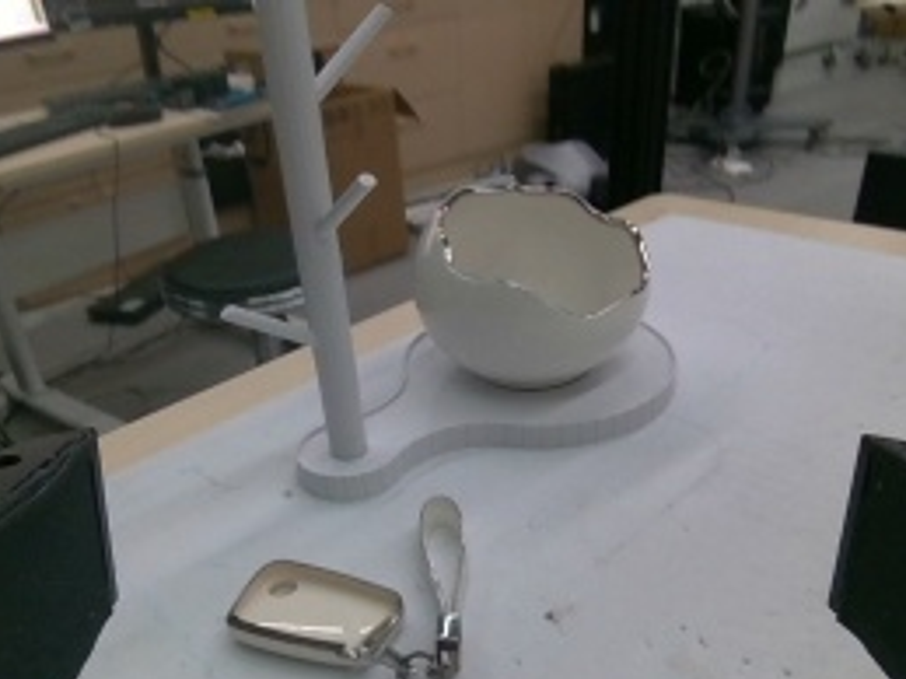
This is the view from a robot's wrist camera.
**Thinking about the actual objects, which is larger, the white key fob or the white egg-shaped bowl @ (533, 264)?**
the white egg-shaped bowl

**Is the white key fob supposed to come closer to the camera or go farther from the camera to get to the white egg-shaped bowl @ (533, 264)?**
farther

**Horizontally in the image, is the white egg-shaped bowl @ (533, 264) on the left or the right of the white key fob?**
right

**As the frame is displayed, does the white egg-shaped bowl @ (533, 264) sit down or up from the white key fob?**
up

